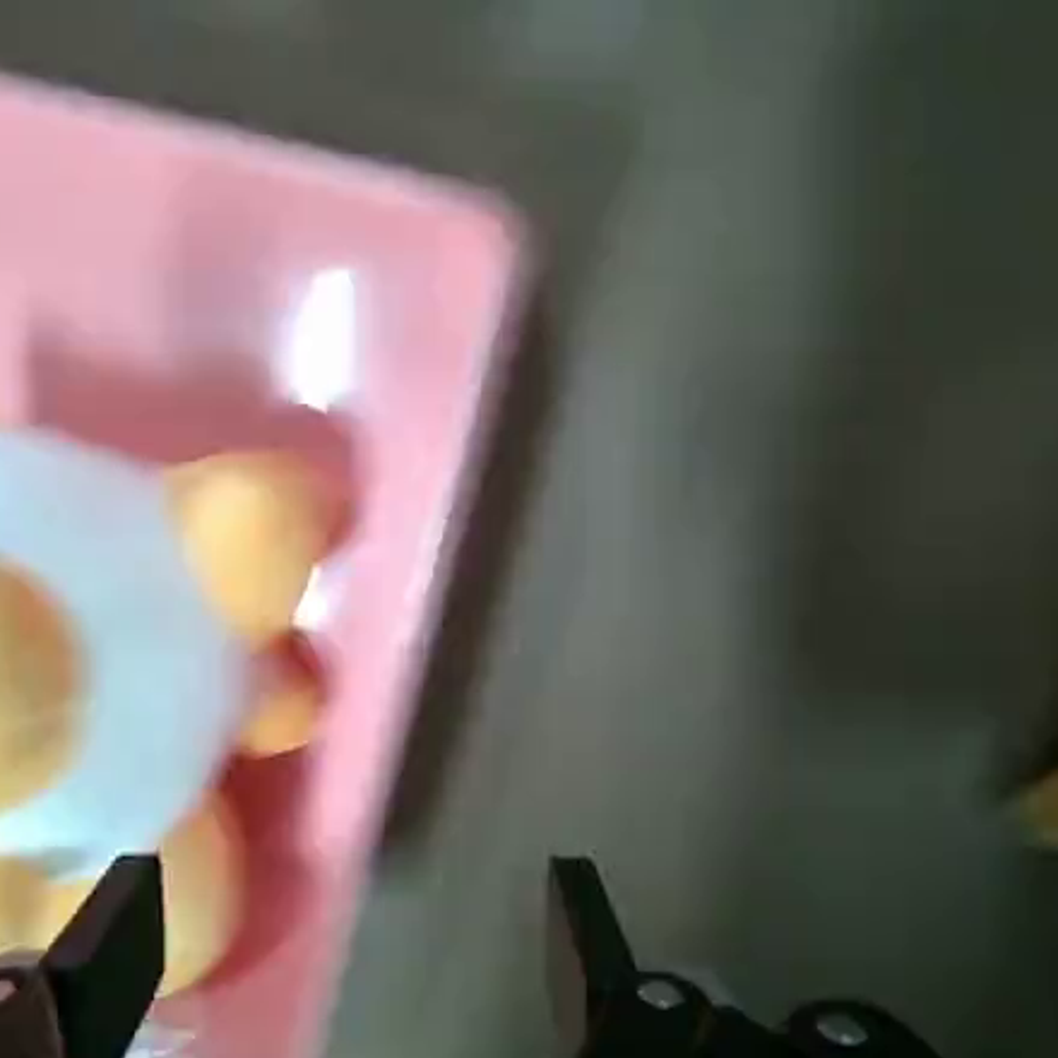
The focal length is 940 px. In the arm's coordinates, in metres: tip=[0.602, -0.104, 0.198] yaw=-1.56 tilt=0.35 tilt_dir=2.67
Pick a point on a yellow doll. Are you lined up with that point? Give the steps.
Yellow doll: pixel (54, 688)
Going straight down, the gripper lands at: (485, 503)
Gap right in the image ≈ -0.104 m
Gap up in the image ≈ -0.019 m
Image right, in the arm's axes = (cos(yaw), sin(yaw)) = (cos(-1.56), sin(-1.56)) = (0.011, -1.000)
Image up, in the arm's axes = (-sin(yaw), cos(yaw)) = (1.000, 0.011)
Move = gap right * image right + gap up * image up = -0.104 * (0.011, -1.000) + (-0.019) * (1.000, 0.011) = (-0.020, 0.104) m
Target = tip + move = (0.602, -0.104) + (-0.020, 0.104) = (0.582, 0.000) m
Length of the move = sqrt((-0.020)^2 + 0.104^2) = 0.106 m
Lined up (within 0.02 m)? 0.106 >= 0.02, so no
